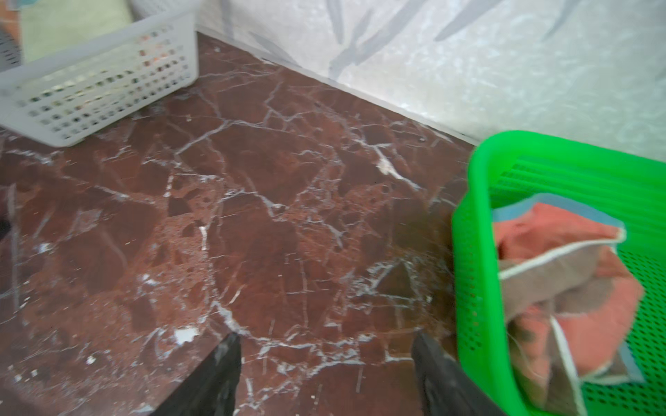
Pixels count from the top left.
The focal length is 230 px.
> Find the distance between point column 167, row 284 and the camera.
0.240 m
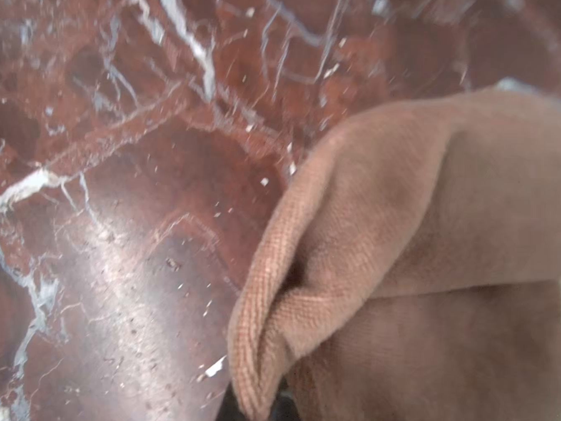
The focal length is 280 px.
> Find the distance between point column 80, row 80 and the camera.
0.158 m
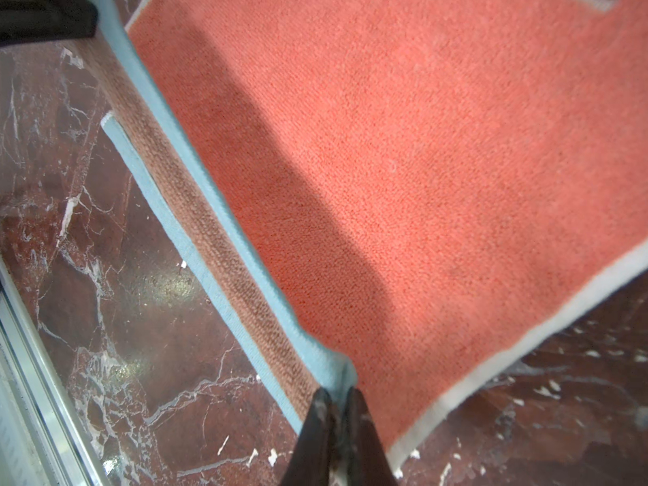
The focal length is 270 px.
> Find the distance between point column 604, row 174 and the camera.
0.086 m
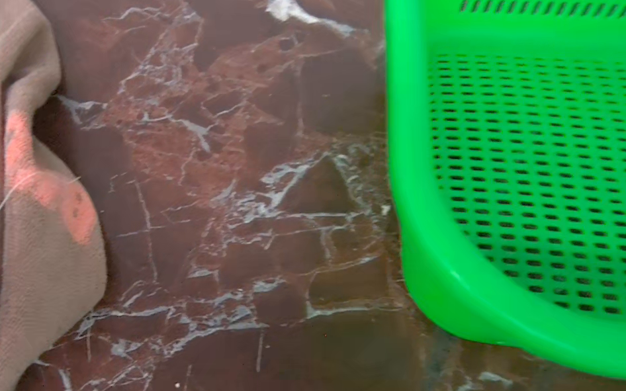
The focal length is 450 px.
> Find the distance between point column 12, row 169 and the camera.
0.198 m
